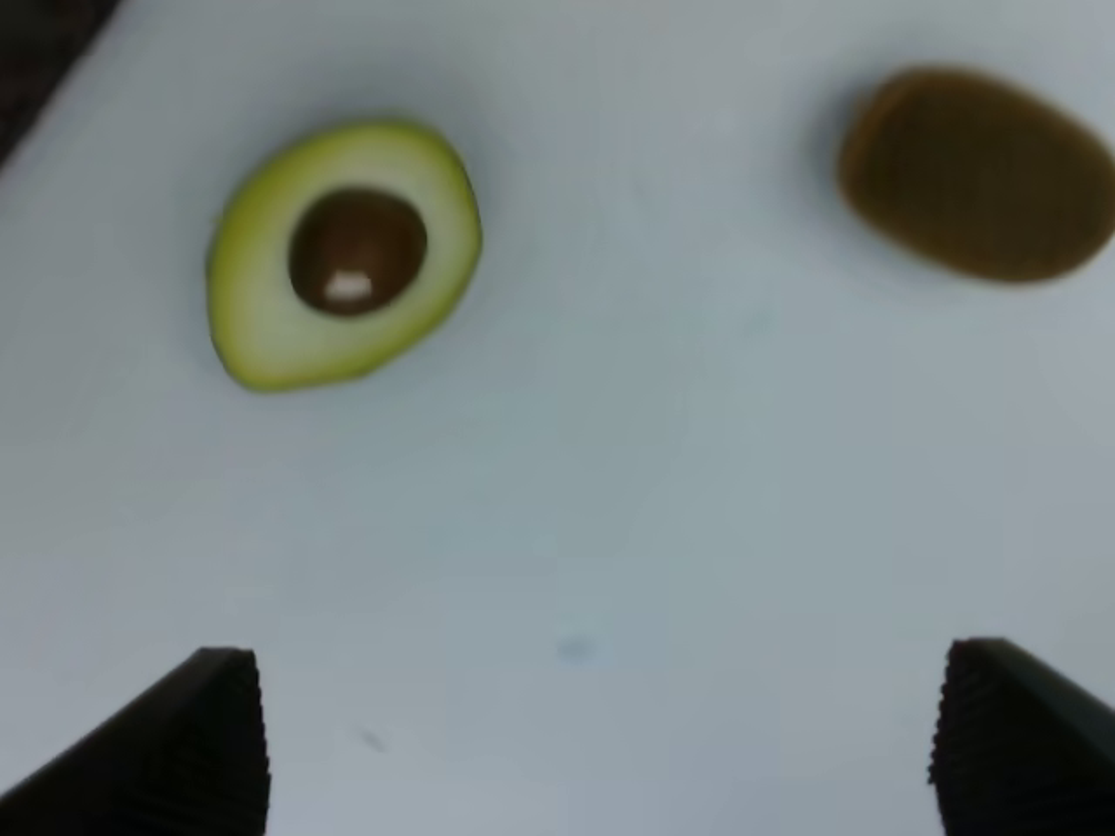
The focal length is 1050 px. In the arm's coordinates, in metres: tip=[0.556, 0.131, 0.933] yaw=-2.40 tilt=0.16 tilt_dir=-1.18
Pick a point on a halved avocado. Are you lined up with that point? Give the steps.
Halved avocado: pixel (344, 253)
Going straight down, the gripper lands at: (537, 353)
Error right in the picture ≈ -0.050 m
Error up in the picture ≈ 0.035 m
Picture right, in the arm's axes = (cos(yaw), sin(yaw)) = (cos(-2.40), sin(-2.40)) = (-0.737, -0.675)
Picture up, in the arm's axes = (-sin(yaw), cos(yaw)) = (0.675, -0.737)
Move = error right * picture right + error up * picture up = -0.050 * (-0.737, -0.675) + 0.035 * (0.675, -0.737) = (0.060, 0.008) m
Target = tip + move = (0.556, 0.131) + (0.060, 0.008) = (0.616, 0.139) m
Length of the move = sqrt(0.060^2 + 0.008^2) = 0.061 m
Lined up (within 0.02 m)? 0.061 >= 0.02, so no
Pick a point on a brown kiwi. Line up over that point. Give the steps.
Brown kiwi: pixel (976, 171)
Going straight down, the gripper lands at: (537, 353)
Error right in the picture ≈ 0.123 m
Error up in the picture ≈ 0.053 m
Picture right, in the arm's axes = (cos(yaw), sin(yaw)) = (cos(-2.40), sin(-2.40)) = (-0.737, -0.675)
Picture up, in the arm's axes = (-sin(yaw), cos(yaw)) = (0.675, -0.737)
Move = error right * picture right + error up * picture up = 0.123 * (-0.737, -0.675) + 0.053 * (0.675, -0.737) = (-0.055, -0.122) m
Target = tip + move = (0.556, 0.131) + (-0.055, -0.122) = (0.501, 0.009) m
Length of the move = sqrt((-0.055)^2 + (-0.122)^2) = 0.134 m
Lined up already (within 0.02 m)? 0.134 >= 0.02, so no
